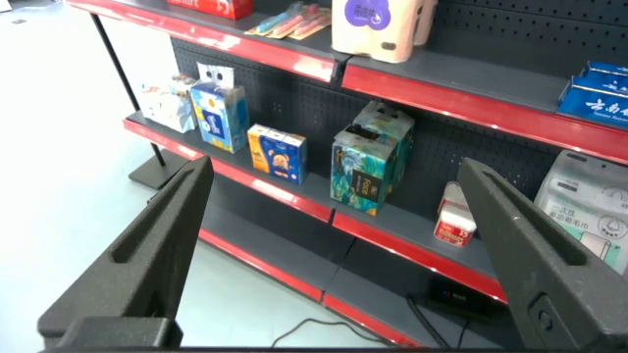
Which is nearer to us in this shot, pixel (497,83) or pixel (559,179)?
Pixel (497,83).
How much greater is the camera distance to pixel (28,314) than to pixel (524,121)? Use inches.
23.1 inches.
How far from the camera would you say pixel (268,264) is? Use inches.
43.1 inches.
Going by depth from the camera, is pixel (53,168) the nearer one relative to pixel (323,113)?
No.
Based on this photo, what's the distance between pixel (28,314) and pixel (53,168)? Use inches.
30.5 inches.
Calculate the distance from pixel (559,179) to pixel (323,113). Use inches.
24.3 inches.
